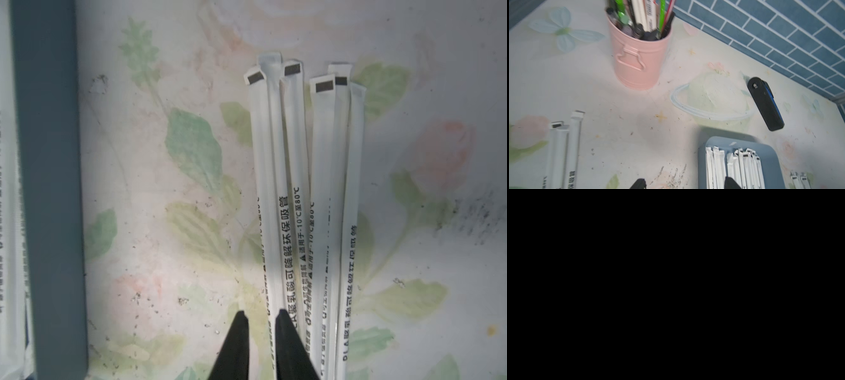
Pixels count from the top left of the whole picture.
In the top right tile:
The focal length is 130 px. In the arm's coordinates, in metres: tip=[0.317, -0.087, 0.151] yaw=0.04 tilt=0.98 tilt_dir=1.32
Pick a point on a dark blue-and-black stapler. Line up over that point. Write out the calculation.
Dark blue-and-black stapler: at (764, 105)
Spot straight below the gripper: (651, 176)
Offset right in the picture ~ 0.307 m
Offset up in the picture ~ 0.172 m
Picture right, in the arm's axes = (cos(yaw), sin(yaw)) = (cos(0.04), sin(0.04)) = (0.999, 0.040)
Picture up, in the arm's axes = (-sin(yaw), cos(yaw)) = (-0.040, 0.999)
Move = offset right * picture right + offset up * picture up = 0.307 * (0.999, 0.040) + 0.172 * (-0.040, 0.999) = (0.300, 0.184) m
New position = tip + move = (0.317, -0.087) + (0.300, 0.184) = (0.617, 0.097) m
Length of the move = sqrt(0.300**2 + 0.184**2) = 0.352 m
Lined up to begin with (within 0.02 m)? 0.352 >= 0.02, so no
